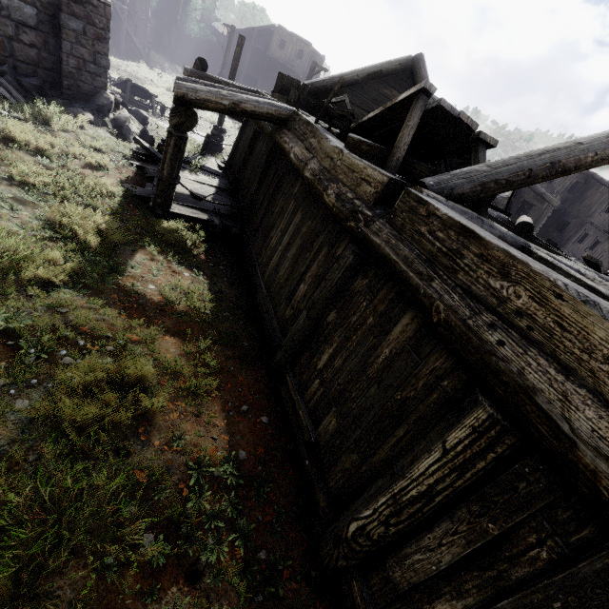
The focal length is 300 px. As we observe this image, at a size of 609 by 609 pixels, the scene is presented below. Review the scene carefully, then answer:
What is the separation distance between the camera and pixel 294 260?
17.4 feet

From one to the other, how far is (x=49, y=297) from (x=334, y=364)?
3871mm

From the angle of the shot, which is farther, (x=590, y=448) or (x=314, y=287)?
(x=314, y=287)

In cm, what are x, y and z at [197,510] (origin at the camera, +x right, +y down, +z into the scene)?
(-102, 197, 291)

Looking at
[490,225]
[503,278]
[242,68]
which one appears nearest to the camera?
[503,278]

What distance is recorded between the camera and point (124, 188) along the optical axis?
24.1ft

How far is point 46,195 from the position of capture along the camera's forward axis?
5.57 meters

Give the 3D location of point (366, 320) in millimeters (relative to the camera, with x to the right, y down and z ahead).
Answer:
(700, 176, 3422)

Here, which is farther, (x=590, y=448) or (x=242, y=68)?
(x=242, y=68)

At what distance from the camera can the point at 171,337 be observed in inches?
178

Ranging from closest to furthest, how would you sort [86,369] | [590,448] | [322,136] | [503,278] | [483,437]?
1. [590,448]
2. [483,437]
3. [503,278]
4. [86,369]
5. [322,136]

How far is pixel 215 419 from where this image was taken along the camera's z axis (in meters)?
3.84

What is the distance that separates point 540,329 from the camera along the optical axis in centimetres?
198

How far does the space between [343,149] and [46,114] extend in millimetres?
8495

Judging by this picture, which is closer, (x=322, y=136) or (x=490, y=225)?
(x=490, y=225)

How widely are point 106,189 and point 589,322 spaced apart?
8119 mm

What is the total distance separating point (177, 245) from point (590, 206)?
32221 mm

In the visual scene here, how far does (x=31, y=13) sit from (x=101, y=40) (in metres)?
1.70

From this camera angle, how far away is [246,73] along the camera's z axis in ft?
143

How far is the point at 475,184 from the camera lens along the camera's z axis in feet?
12.1

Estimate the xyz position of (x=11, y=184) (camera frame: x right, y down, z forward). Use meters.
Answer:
(-5.20, -2.14, 5.41)

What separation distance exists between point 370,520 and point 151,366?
284 cm

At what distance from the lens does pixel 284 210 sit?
6.20 m
